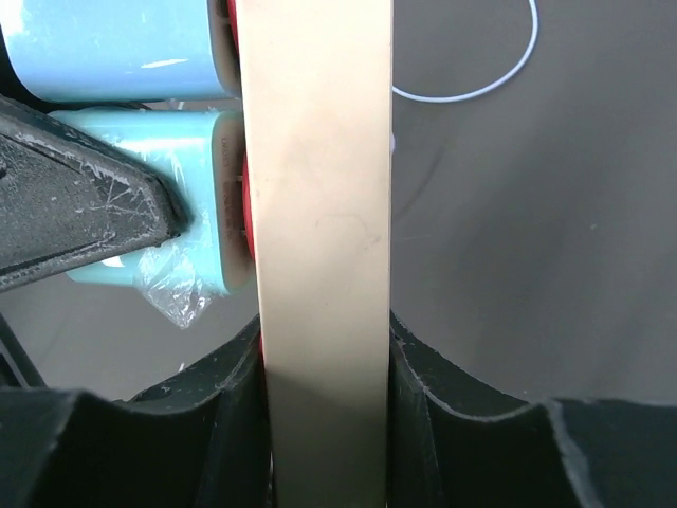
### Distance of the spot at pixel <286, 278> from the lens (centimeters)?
9.0 centimeters, roughly.

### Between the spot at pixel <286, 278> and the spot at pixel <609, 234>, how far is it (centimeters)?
Approximately 21.4 centimeters.

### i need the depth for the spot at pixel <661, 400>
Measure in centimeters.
I'd say 20.2 centimeters.

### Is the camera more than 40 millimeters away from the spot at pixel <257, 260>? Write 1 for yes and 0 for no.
1

